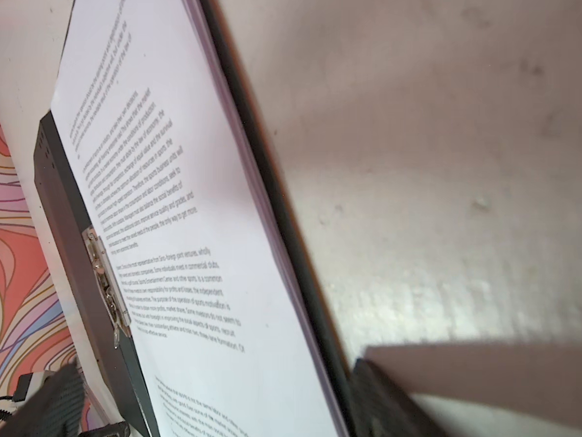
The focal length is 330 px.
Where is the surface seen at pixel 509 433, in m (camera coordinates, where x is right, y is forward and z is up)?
(0.043, 0.083, -0.041)

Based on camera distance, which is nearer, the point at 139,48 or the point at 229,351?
the point at 139,48

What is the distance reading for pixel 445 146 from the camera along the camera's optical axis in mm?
71

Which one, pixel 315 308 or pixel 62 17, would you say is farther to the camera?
pixel 62 17

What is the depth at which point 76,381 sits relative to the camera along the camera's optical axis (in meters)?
0.086

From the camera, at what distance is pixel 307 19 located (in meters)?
0.079

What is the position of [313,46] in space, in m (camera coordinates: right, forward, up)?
(0.005, 0.080, 0.039)

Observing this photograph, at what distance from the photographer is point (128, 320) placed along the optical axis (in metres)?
0.242

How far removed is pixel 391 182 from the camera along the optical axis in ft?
0.262

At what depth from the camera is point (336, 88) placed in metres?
0.080

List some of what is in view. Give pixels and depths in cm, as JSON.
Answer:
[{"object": "files", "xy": [168, 184], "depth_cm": 13.9}]

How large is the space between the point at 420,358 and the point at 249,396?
8.5 centimetres

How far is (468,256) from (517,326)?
14 millimetres

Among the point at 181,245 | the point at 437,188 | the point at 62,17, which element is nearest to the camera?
the point at 437,188

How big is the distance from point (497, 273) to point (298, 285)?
0.053 meters

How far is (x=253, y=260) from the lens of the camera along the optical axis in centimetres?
11.7

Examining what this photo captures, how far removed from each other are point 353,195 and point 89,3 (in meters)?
0.159

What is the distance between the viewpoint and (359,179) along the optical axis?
3.33 inches
